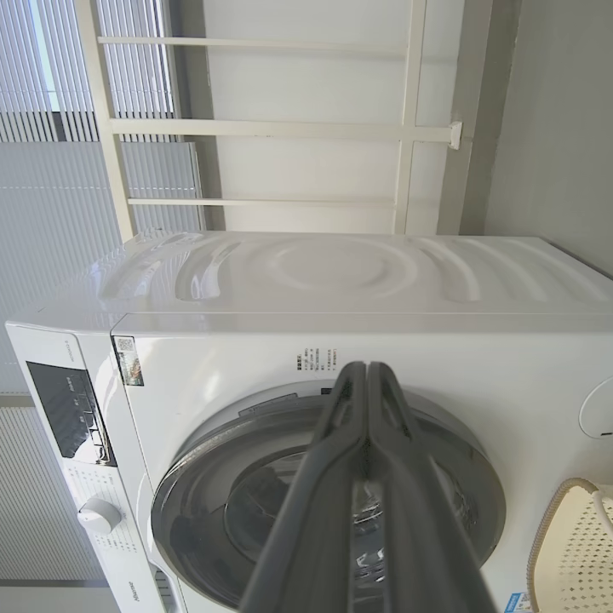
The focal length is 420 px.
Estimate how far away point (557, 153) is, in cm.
81.0
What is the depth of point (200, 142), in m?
1.138
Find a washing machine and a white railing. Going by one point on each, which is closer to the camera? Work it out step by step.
Washing machine: pixel (186, 350), depth ≈ 44.8 cm
White railing: pixel (406, 133), depth ≈ 108.6 cm
Compare the depths: 44.8 < 108.6
Closer: washing machine
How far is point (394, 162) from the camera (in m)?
1.160
